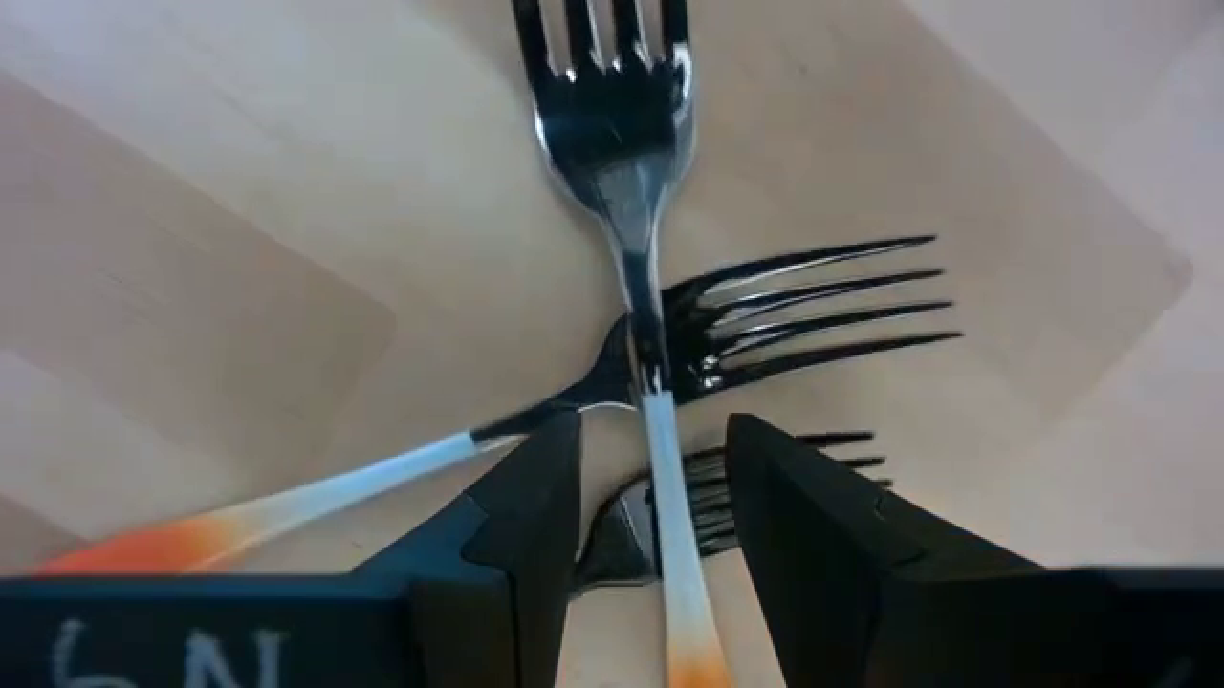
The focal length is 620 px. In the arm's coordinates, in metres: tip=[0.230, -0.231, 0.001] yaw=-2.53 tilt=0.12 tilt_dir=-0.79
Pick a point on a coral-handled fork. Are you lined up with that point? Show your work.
Coral-handled fork: at (653, 364)
Spot straight below the gripper: (670, 440)
Error right in the image ~ -0.003 m
Error up in the image ~ 0.015 m
Image right, in the arm's axes = (cos(yaw), sin(yaw)) = (cos(-2.53), sin(-2.53)) = (-0.819, -0.574)
Image up, in the arm's axes = (-sin(yaw), cos(yaw)) = (0.574, -0.819)
Move = error right * image right + error up * image up = -0.003 * (-0.819, -0.574) + 0.015 * (0.574, -0.819) = (0.011, -0.011) m
Target = tip + move = (0.230, -0.231) + (0.011, -0.011) = (0.241, -0.242) m
Length of the move = sqrt(0.011**2 + (-0.011)**2) = 0.016 m
Lined up (within 0.02 m)? 0.016 < 0.02, so yes
